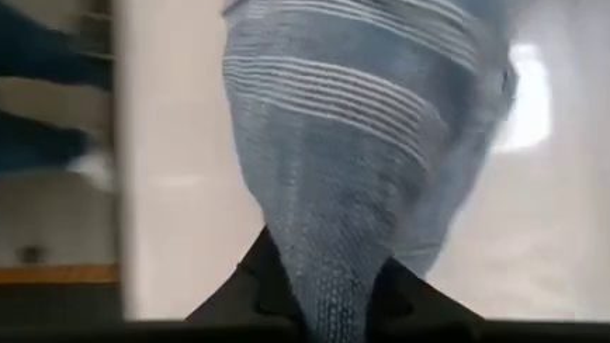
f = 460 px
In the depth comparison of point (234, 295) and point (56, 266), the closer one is point (234, 295).
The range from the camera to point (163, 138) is 46.7 centimetres.
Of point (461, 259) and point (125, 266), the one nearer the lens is point (461, 259).
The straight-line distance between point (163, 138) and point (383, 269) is 42.7 centimetres.
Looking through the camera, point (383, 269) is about 7.5 centimetres away.
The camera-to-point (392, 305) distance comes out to 6.4 centimetres.
